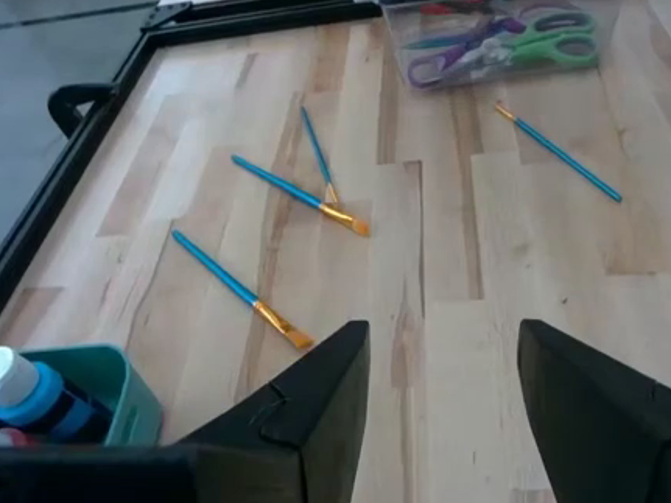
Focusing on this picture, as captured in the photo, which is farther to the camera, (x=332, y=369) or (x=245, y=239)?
(x=245, y=239)

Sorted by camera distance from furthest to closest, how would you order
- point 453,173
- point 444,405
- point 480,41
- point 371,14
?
point 371,14 > point 480,41 > point 453,173 > point 444,405

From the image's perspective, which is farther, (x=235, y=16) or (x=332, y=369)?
(x=235, y=16)

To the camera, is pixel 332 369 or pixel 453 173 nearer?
pixel 332 369

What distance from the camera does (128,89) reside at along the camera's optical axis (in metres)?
0.66

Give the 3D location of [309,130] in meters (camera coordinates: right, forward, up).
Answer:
(-0.026, 0.526, 0.125)

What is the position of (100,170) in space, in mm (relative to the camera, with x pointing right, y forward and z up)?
(-245, 565, 86)

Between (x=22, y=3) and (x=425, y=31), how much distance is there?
154.48 inches

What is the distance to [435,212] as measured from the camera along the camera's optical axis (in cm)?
41.7

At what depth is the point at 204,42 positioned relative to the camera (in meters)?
0.70

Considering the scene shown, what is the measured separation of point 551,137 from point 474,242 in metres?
0.14

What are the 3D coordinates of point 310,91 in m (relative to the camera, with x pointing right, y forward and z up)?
(-0.026, 0.573, 0.180)

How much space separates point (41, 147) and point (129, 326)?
229.2 centimetres

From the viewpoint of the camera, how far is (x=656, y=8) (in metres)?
0.53

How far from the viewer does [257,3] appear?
70.8 centimetres

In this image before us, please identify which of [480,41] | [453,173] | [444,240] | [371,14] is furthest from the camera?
[371,14]

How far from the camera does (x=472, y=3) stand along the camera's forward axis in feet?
1.49

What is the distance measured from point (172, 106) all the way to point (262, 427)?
0.61 metres

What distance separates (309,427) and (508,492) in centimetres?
26.0

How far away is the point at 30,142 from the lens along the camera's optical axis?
2407mm

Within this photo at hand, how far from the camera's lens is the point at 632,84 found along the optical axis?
0.46 meters

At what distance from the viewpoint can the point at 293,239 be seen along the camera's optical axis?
43.6cm

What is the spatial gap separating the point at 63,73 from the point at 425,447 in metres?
3.03
